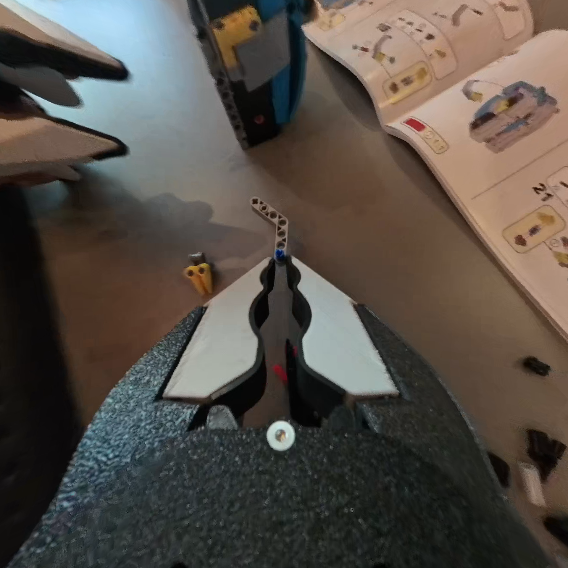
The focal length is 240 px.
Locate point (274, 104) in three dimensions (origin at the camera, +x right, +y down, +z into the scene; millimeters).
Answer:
(-7, -126, 168)

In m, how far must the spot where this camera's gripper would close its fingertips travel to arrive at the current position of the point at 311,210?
0.052

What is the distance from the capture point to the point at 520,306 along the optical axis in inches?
5.76

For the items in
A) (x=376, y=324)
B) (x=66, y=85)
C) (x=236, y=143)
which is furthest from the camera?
(x=236, y=143)

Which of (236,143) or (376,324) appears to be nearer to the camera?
(376,324)

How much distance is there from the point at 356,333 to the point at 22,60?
0.180 meters

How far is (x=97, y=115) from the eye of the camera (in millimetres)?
223

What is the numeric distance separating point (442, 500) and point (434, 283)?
139 millimetres

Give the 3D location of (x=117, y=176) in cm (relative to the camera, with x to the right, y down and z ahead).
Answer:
(-14.4, -9.3, 20.7)

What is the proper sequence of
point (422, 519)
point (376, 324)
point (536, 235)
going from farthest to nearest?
point (536, 235) → point (376, 324) → point (422, 519)

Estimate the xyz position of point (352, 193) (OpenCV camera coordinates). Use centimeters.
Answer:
(5.1, -6.6, 17.6)

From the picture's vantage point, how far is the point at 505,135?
0.157m

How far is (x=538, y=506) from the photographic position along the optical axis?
12.6 cm

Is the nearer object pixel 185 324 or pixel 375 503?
pixel 375 503

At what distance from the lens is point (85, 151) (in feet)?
0.354

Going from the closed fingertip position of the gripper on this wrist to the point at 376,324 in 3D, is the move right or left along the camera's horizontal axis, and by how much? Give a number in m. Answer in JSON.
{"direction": "right", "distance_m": 0.034}

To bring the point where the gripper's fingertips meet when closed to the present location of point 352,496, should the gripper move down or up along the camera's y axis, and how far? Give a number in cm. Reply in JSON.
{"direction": "down", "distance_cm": 5.3}

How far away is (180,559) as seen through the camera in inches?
1.46

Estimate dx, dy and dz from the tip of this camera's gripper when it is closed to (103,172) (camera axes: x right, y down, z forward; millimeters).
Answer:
(-158, -83, 57)

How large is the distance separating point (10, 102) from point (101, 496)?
21.1cm

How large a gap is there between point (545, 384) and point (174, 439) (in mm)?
195

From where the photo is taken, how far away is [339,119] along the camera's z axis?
7.46 inches

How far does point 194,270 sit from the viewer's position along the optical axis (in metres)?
0.163

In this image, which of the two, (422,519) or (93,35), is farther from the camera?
(93,35)

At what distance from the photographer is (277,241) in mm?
152

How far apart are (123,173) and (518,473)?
1.121 ft

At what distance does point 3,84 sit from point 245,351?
0.194 m
